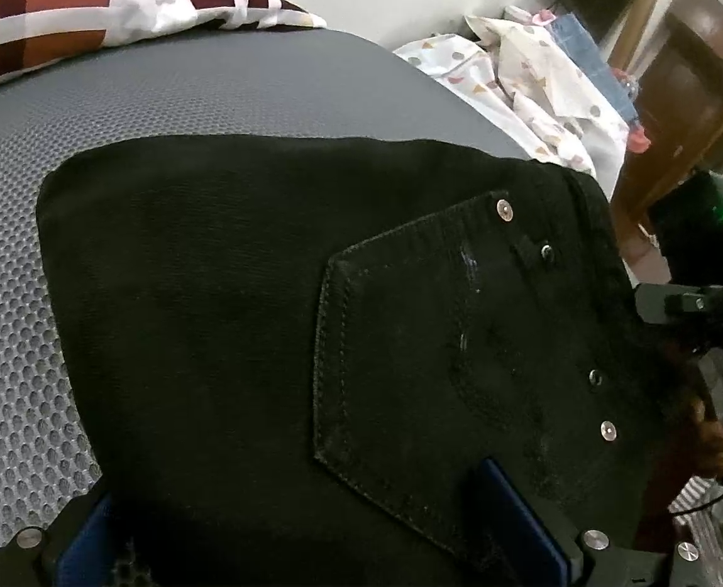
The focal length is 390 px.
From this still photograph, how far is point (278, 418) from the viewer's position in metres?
0.089

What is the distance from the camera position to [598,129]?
2.377ft

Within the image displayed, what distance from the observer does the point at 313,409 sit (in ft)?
0.303

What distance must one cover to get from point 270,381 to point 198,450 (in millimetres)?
25

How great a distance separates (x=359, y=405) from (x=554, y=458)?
81 millimetres

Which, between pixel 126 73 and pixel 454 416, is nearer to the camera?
pixel 454 416

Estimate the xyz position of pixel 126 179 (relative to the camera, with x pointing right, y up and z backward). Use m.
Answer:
(-0.073, 0.039, -0.104)

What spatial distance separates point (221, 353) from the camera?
9.2 centimetres

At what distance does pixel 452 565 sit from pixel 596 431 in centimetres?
9.6

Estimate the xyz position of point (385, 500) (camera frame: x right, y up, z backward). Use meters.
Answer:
(0.007, -0.052, -0.088)

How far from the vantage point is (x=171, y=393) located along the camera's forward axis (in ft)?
0.274

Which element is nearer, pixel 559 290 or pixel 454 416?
pixel 454 416

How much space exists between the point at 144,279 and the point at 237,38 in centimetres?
38.9

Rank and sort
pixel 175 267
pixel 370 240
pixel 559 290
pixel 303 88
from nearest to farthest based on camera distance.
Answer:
pixel 175 267, pixel 370 240, pixel 559 290, pixel 303 88

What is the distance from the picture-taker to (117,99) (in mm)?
208

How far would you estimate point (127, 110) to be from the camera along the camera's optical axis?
203 mm

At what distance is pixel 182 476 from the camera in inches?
2.95

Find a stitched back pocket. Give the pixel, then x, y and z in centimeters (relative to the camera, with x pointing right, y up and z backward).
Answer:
(438, 370), at (2.3, -2.2, -11.3)
